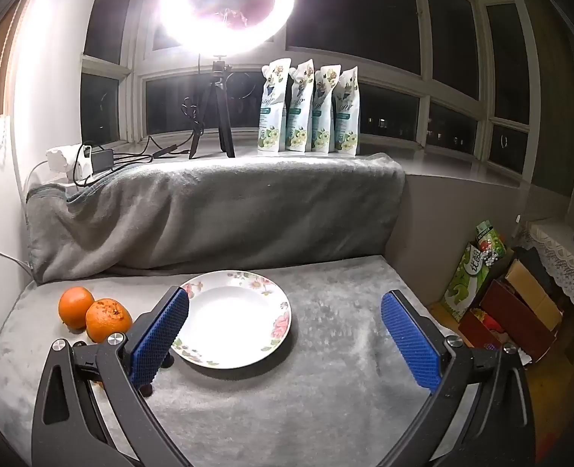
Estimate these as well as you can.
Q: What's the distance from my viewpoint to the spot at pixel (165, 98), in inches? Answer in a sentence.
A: The spot at pixel (165, 98) lies at roughly 34.9 inches from the camera.
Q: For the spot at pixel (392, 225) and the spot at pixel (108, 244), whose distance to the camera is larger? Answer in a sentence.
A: Of the spot at pixel (392, 225) and the spot at pixel (108, 244), the more remote from the camera is the spot at pixel (392, 225).
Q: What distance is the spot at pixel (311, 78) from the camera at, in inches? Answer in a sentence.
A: The spot at pixel (311, 78) appears at a camera distance of 17.2 inches.
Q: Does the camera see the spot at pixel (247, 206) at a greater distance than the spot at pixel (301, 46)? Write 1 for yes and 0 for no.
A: 0
